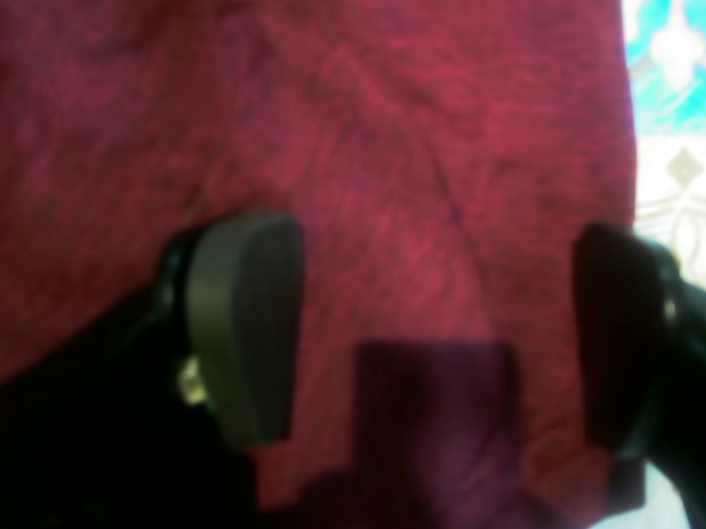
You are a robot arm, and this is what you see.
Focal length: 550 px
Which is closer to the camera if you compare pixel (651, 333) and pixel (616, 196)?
Pixel (651, 333) is closer.
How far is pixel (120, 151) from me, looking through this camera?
Approximately 0.13 metres.
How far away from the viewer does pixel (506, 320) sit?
Pixel (506, 320) sits about 0.12 metres away.
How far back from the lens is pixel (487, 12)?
It's 0.12 metres away.
